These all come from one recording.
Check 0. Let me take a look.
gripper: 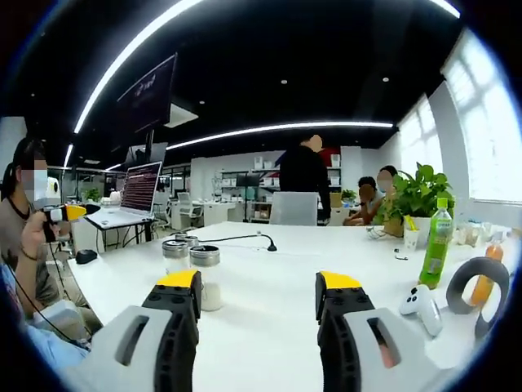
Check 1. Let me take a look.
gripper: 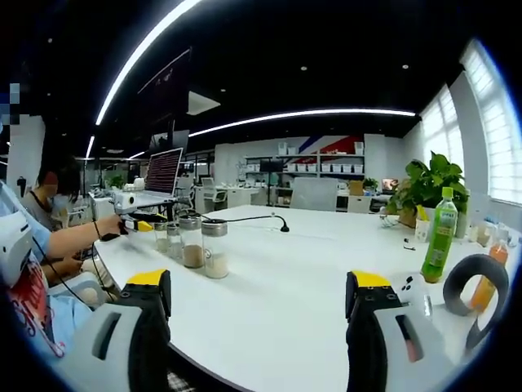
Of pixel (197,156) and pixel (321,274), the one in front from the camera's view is pixel (321,274).
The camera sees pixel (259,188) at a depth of 4.4 m.
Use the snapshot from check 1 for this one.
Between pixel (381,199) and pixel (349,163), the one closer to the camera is pixel (381,199).
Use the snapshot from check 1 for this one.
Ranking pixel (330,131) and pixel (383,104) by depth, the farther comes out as pixel (330,131).
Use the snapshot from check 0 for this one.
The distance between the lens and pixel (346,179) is 4.8 m.
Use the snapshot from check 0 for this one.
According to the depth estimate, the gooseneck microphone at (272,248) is 0.7 m from the camera.
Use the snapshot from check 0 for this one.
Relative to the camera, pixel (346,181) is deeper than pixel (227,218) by 0.9 m.
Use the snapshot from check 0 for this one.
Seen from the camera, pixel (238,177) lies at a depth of 4.3 m.
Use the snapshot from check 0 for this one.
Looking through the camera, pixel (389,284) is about 0.3 m away.
